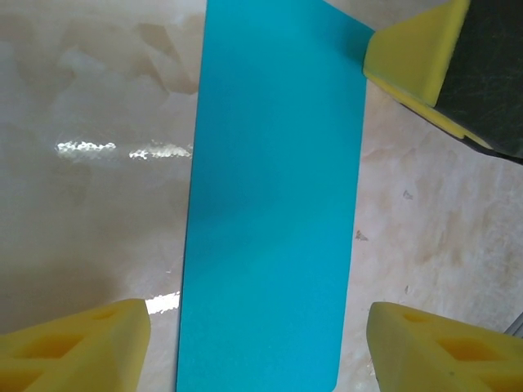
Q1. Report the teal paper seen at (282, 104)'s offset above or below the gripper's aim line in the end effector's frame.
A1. 4.9 centimeters up

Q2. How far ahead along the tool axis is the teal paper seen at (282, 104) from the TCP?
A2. 6.7 centimeters

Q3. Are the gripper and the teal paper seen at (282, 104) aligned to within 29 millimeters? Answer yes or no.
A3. No

